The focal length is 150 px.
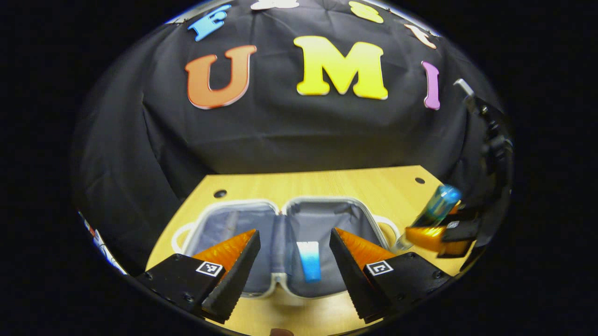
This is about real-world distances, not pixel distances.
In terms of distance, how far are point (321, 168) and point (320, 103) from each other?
10.91 inches

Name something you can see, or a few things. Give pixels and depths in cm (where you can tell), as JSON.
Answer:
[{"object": "small white suitcase", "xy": [322, 199], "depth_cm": 34.6}, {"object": "wooden table", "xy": [327, 182], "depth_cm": 52.4}, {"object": "blue-and-white tube", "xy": [308, 261], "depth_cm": 23.7}, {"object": "blue bottle", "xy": [439, 207]}]

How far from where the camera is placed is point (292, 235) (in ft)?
0.977

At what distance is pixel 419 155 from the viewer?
1.769 ft

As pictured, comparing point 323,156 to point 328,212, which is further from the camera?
point 323,156

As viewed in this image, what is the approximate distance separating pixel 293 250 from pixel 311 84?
518 millimetres

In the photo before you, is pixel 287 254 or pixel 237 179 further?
pixel 237 179

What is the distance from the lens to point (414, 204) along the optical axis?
36.9 cm

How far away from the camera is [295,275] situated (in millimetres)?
205

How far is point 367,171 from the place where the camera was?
0.575 m

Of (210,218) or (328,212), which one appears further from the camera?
(328,212)

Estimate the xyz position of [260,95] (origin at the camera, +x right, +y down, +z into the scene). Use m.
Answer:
(-0.122, -0.276, 0.417)

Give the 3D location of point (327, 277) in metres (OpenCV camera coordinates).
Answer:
(0.055, 0.228, 0.201)

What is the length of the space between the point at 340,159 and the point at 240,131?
0.389 meters

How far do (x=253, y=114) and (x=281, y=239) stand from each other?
42.7 centimetres

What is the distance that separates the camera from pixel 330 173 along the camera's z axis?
22.56 inches

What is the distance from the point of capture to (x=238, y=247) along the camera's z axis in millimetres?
99

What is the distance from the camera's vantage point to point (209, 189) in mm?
491
